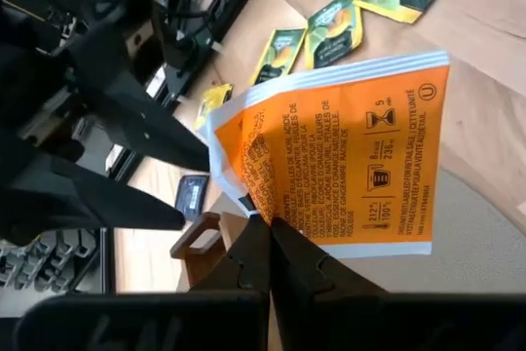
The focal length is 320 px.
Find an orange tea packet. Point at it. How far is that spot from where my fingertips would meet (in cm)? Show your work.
Where the fingertips would meet: at (268, 233), depth ≈ 11.0 cm
Orange tea packet: at (324, 137), depth ≈ 9.6 cm
Ahead = object depth - fingertip depth = 9.6 - 11.0 = -1.4 cm
Right of the fingertips ≈ 1.6 cm
Down from the fingertips ≈ -3.1 cm
Straight-line distance = √(ahead² + right² + down²) = √((-1.4)² + 1.6² + (-3.1)²) = 3.8 cm
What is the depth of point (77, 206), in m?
0.119
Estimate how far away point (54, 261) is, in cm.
288.0
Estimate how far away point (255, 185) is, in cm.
10.0
